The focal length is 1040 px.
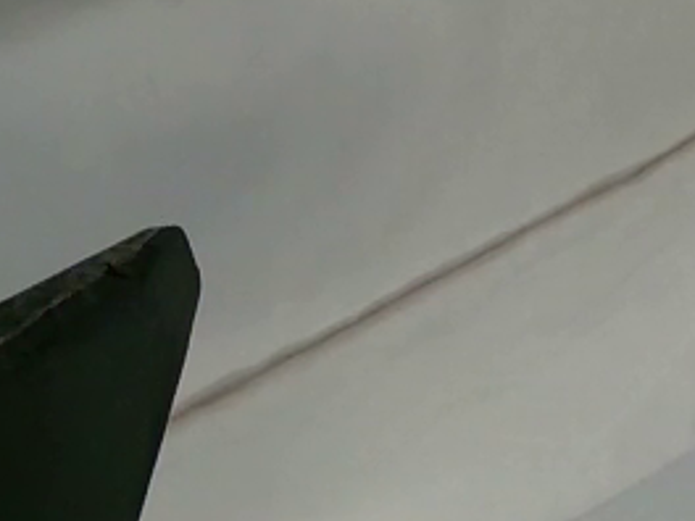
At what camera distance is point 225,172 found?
222 mm

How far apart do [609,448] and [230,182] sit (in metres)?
0.16

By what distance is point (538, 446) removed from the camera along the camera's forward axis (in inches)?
12.07

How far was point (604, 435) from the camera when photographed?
31.8cm

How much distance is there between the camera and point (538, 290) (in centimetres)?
27.6

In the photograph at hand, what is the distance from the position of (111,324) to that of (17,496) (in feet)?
0.09

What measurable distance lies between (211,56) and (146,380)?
0.09m

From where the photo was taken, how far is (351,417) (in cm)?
27.1

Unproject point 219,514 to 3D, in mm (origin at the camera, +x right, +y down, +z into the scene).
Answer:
(-30, 61, 268)

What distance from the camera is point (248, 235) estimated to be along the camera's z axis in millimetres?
233

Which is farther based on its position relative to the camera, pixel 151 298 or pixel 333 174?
pixel 333 174

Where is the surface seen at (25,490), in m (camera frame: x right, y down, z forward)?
(-0.031, 0.022, 0.111)

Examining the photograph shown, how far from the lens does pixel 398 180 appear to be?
241mm

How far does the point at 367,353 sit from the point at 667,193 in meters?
0.09

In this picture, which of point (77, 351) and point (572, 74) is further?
point (572, 74)

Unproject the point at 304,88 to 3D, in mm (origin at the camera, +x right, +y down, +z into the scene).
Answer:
(-9, -37, 220)

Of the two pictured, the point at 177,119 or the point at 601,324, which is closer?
the point at 177,119

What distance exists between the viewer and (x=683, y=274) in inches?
11.68

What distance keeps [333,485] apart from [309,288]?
0.06 meters

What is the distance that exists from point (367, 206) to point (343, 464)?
0.244 feet

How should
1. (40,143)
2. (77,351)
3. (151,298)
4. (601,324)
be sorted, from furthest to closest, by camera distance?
(601,324)
(40,143)
(151,298)
(77,351)

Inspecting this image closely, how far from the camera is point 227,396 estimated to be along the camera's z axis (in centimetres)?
25.2

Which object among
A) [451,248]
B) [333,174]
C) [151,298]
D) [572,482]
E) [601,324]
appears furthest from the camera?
[572,482]
